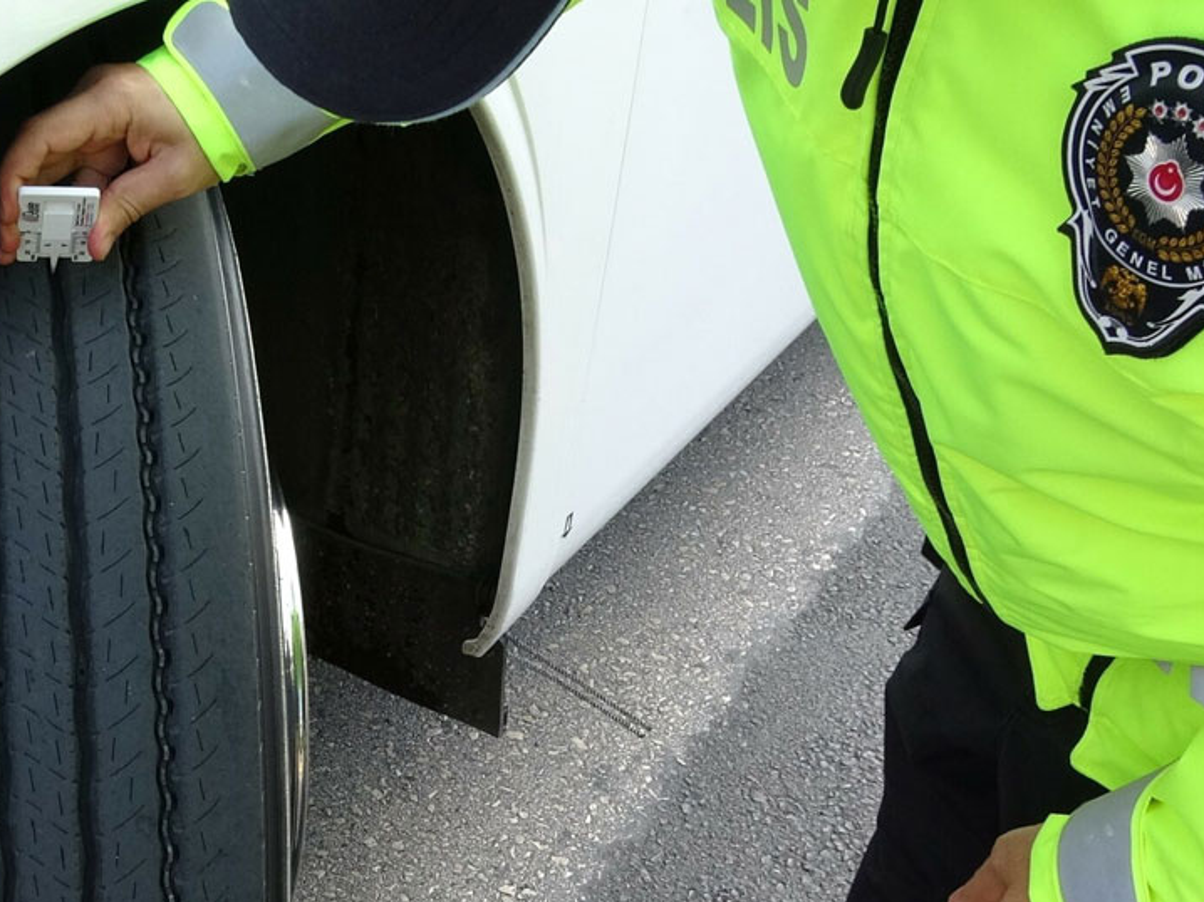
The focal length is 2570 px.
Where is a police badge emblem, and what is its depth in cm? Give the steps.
Location: (1178, 191)
Opposite edges: (1149, 356), (1203, 44)
Span in pixels = sqrt((1203 - 1149)^2 + (356 - 44)^2) = 317 px
Physical span: about 10.5 cm
Depth = focal length * physical span / span in pixels = 2570 * 10.5 / 317 = 85.1 cm
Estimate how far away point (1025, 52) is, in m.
0.893
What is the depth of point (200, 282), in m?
1.105
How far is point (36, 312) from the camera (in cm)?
107.9
